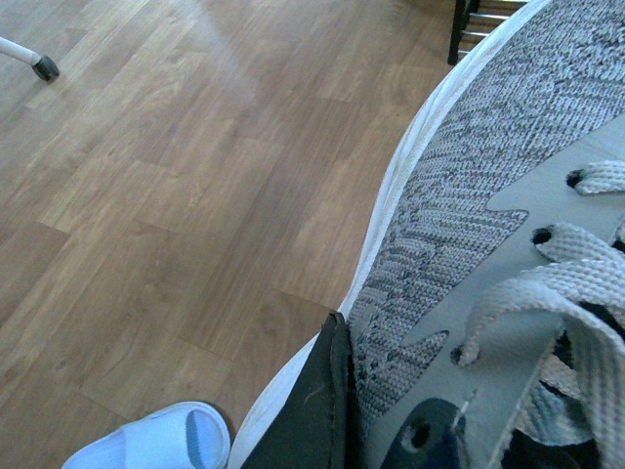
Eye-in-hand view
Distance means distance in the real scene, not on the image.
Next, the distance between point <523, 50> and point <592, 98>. 32 millimetres
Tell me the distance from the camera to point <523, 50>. 106 millimetres
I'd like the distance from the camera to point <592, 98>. 83 millimetres
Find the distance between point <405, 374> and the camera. 70 millimetres
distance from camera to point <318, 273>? 578 millimetres
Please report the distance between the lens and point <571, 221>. 68 millimetres
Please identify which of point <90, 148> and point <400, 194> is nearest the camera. point <400, 194>
